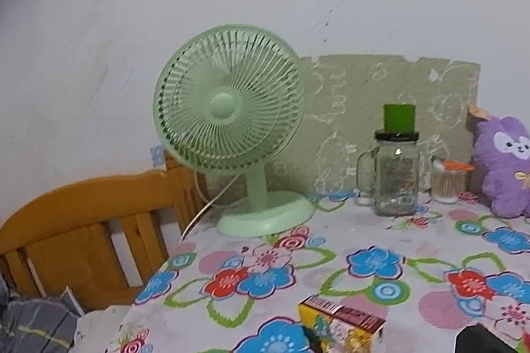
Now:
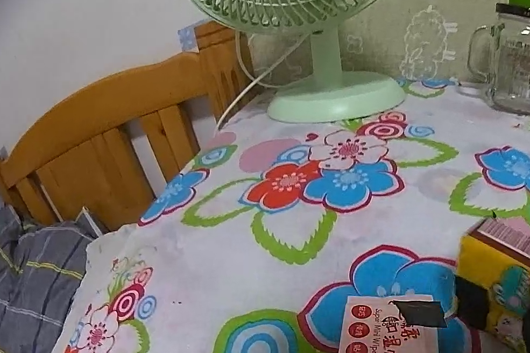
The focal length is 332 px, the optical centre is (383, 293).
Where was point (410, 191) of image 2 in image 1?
[298, 284]
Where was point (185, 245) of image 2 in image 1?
[167, 317]
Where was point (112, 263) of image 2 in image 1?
[118, 327]
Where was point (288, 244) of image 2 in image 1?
[227, 317]
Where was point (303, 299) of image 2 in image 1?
[233, 344]
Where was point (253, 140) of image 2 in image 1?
[207, 250]
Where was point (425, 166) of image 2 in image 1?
[312, 267]
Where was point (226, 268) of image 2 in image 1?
[193, 330]
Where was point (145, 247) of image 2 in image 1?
[142, 318]
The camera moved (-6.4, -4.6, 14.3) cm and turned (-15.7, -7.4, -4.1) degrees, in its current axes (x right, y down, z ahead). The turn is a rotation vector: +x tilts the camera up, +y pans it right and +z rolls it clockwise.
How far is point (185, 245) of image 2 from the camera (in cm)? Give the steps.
Same point in image 1: (167, 317)
Lens distortion: too large to triangulate
Depth by eye: about 19.7 cm
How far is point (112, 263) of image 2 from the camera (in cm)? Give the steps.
Same point in image 1: (118, 327)
Lens distortion: too large to triangulate
Depth by eye: about 19.0 cm
